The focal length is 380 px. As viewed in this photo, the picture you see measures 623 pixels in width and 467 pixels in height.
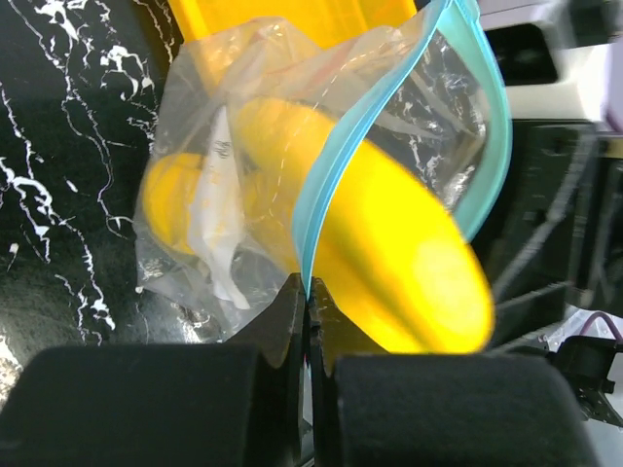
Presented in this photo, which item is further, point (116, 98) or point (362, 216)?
point (116, 98)

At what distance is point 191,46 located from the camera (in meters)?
0.294

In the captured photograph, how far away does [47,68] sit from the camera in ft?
0.946

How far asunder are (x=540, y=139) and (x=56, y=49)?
0.342m

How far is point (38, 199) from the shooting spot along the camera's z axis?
0.922ft

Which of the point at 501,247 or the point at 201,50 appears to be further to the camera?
the point at 201,50

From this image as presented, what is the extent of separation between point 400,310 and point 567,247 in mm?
111

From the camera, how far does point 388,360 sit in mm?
35

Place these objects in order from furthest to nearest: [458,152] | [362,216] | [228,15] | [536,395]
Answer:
[228,15]
[458,152]
[362,216]
[536,395]

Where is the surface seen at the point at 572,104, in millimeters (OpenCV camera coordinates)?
(120, -61, 174)

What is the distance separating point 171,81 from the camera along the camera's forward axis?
316 millimetres

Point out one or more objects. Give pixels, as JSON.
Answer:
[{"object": "zipper strip", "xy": [309, 229]}]

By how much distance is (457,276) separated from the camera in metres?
0.121

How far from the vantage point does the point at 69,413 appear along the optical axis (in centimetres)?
3.1

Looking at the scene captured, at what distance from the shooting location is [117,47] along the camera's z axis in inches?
12.34

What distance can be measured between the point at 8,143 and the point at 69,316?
0.443 feet

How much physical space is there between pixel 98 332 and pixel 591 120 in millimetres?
344

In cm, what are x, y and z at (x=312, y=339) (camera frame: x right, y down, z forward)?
(0.0, 2.5, 9.3)
